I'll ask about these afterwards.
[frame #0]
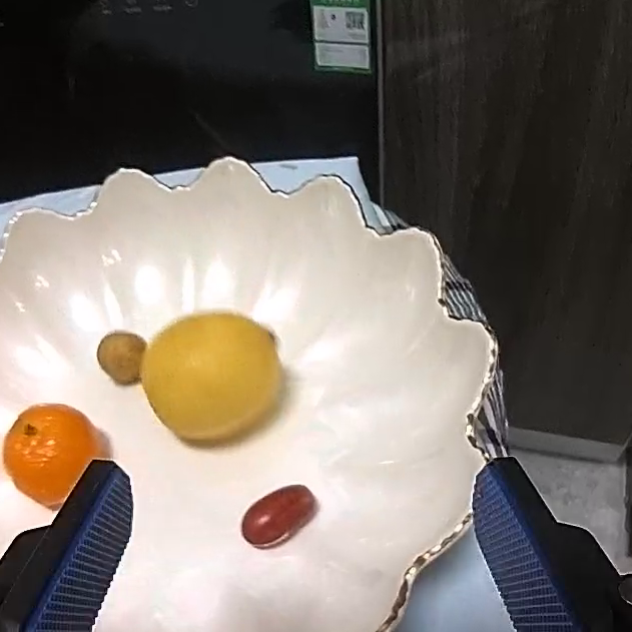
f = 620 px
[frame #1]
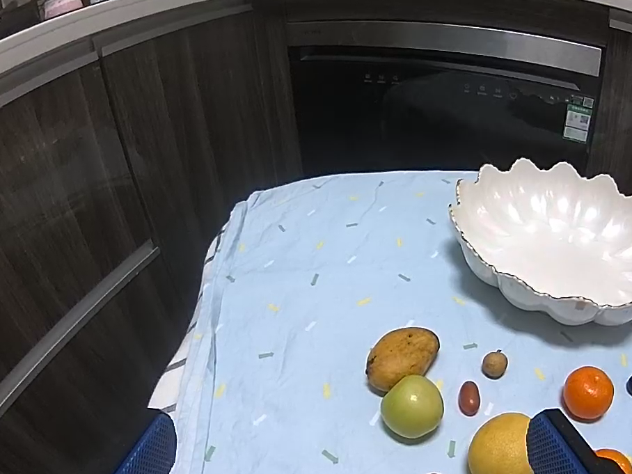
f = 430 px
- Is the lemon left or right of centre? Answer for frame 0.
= left
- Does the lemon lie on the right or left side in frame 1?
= right
